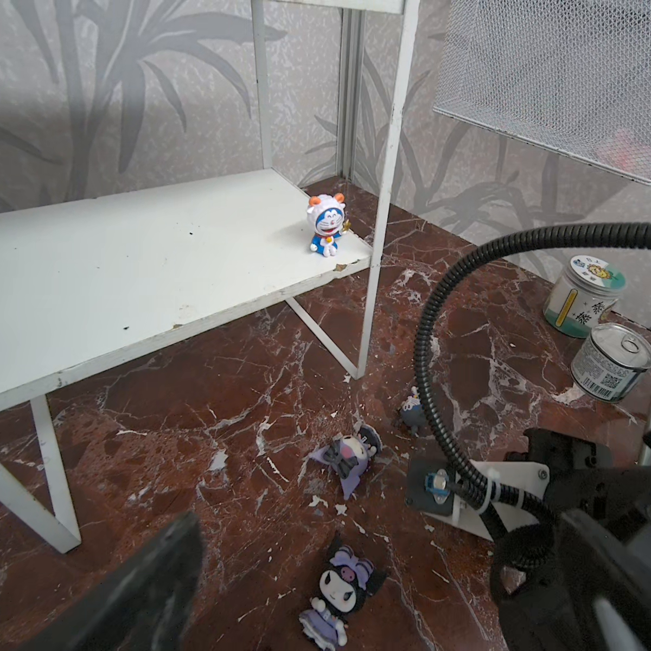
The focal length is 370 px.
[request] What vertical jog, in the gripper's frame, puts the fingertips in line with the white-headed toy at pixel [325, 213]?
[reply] 3.0 centimetres up
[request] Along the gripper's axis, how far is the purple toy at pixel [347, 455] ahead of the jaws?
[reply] 18.9 centimetres
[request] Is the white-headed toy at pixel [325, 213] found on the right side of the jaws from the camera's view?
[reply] no
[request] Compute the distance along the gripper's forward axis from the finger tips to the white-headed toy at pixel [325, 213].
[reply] 24.0 centimetres
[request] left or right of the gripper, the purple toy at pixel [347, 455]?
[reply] left
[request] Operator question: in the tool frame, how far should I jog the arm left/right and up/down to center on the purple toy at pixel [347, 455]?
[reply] 2.7 centimetres left, 16.4 centimetres down
